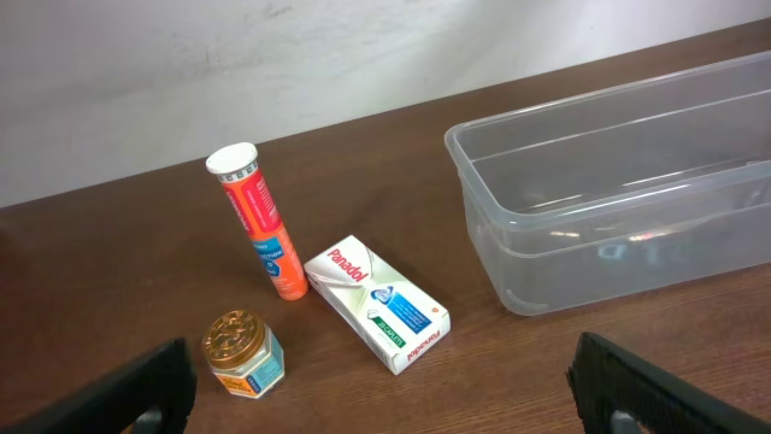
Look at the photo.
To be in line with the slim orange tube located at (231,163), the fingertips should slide 101 millimetres left.
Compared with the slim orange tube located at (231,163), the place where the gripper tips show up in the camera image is lower.
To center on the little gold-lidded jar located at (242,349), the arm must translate left.
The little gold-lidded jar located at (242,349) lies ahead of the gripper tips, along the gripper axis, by 111 millimetres.
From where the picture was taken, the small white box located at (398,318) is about 267 millimetres away.
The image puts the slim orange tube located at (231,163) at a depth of 255 millimetres.
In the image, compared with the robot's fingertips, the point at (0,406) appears lower.
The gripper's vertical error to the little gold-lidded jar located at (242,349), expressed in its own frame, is 108 millimetres down.
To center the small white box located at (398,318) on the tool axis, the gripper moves 8 millimetres right and 107 millimetres down.
